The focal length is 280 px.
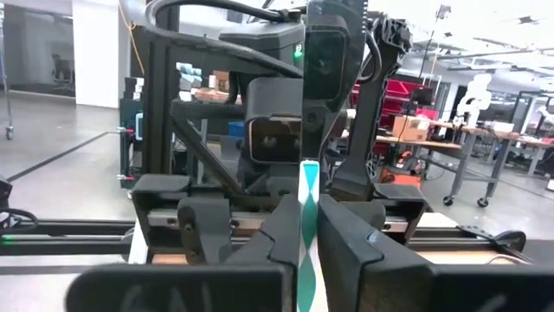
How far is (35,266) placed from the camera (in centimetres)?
38.1

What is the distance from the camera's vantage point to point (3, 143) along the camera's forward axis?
318.4cm

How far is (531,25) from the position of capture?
4314mm

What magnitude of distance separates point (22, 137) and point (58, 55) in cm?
170.8

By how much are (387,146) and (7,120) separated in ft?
15.77

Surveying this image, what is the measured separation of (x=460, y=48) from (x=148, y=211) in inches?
220.24

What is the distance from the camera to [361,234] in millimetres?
72

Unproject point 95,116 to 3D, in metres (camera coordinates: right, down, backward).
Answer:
(-3.225, -0.713, -4.888)

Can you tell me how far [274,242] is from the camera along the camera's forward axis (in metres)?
0.07

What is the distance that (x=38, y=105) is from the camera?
497.2cm

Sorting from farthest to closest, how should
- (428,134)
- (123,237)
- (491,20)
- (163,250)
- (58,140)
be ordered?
(491,20) → (58,140) → (428,134) → (123,237) → (163,250)

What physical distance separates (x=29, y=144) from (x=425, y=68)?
5720 mm

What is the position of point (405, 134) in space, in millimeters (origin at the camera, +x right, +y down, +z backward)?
(1358, -242, -3015)

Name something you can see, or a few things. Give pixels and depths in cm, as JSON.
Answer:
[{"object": "teal-and-white patterned handle", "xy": [309, 234], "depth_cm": 9.7}]

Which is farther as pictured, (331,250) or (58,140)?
(58,140)

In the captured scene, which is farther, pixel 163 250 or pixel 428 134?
pixel 428 134

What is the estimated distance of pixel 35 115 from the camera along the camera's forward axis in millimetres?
4360

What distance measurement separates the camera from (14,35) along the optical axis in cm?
423.1
